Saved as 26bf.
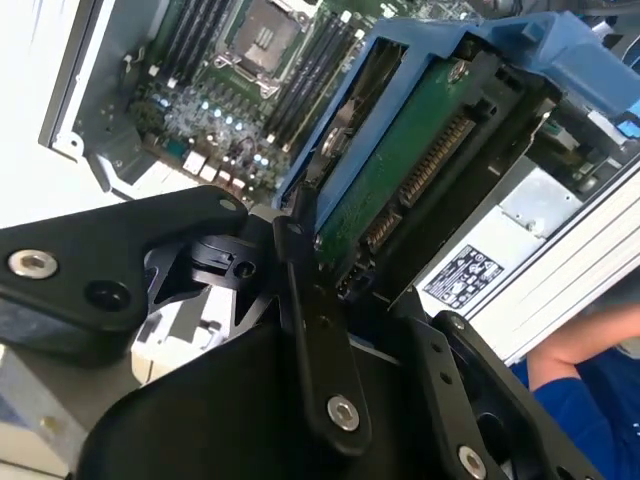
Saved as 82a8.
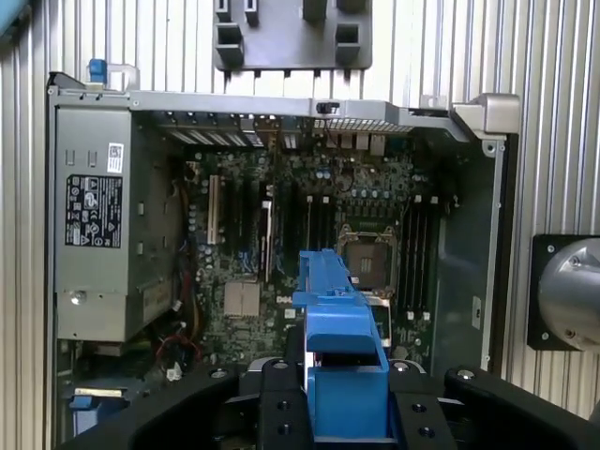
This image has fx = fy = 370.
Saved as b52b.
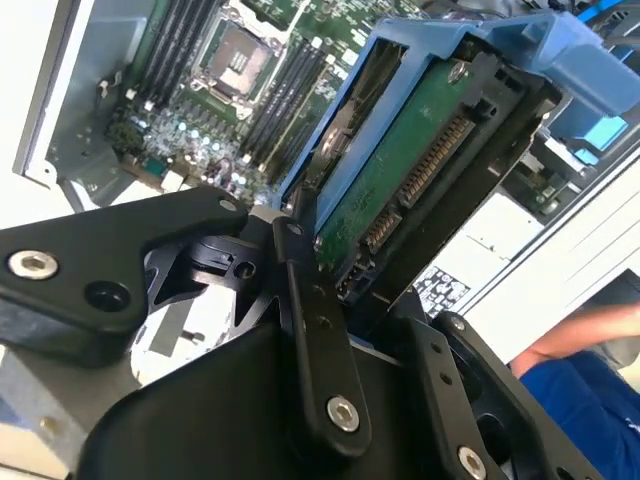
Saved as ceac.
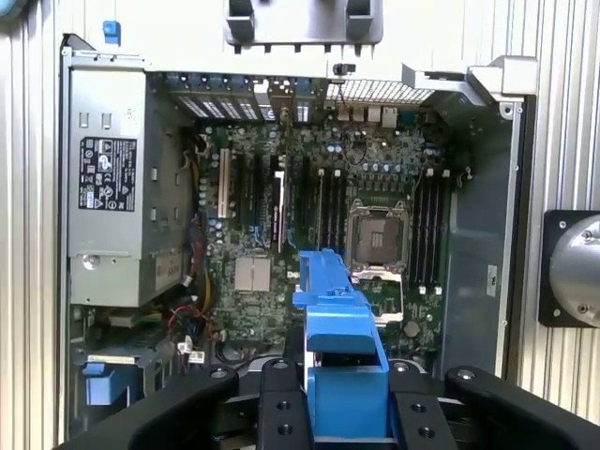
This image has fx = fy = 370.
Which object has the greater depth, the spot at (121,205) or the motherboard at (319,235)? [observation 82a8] the motherboard at (319,235)
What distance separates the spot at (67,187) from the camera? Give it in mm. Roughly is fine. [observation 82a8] about 328 mm
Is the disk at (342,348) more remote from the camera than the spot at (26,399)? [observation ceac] nope
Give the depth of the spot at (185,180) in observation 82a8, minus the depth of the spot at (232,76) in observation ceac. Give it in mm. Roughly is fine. 119 mm
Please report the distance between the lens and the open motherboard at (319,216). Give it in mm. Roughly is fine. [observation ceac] about 473 mm
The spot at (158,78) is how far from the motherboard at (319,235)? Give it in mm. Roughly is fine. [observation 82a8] about 295 mm
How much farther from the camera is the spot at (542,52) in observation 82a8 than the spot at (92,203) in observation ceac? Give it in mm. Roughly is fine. 155 mm
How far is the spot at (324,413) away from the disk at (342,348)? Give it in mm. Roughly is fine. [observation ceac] about 19 mm
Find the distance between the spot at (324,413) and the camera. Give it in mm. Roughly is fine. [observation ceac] about 106 mm
